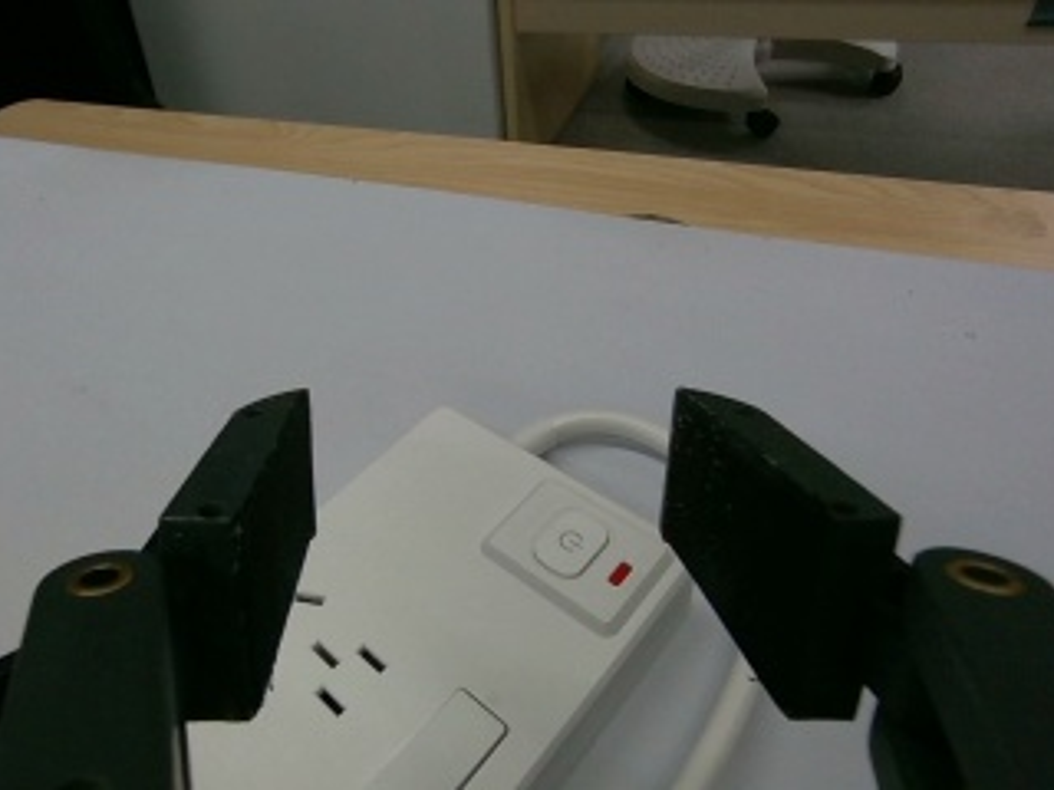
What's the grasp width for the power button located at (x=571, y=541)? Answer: Approx. 1.6 cm
